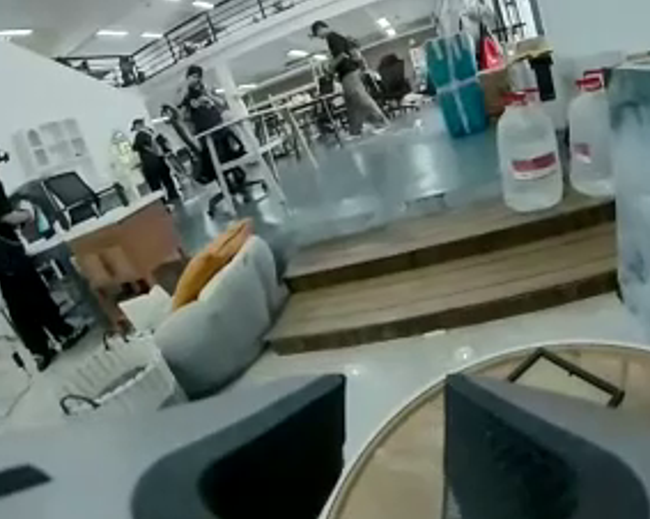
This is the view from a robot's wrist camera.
Q1. Which of the spot at column 460, row 134 or the spot at column 136, row 288 is the shorter distance from the camera?
A1. The spot at column 136, row 288

Q2. Which of the spot at column 405, row 210 or the spot at column 430, row 65 is the shorter distance from the camera?
A2. The spot at column 405, row 210

Q3. Which of the spot at column 354, row 1 or the spot at column 644, row 12 is the shorter distance from the camera?
A3. The spot at column 644, row 12

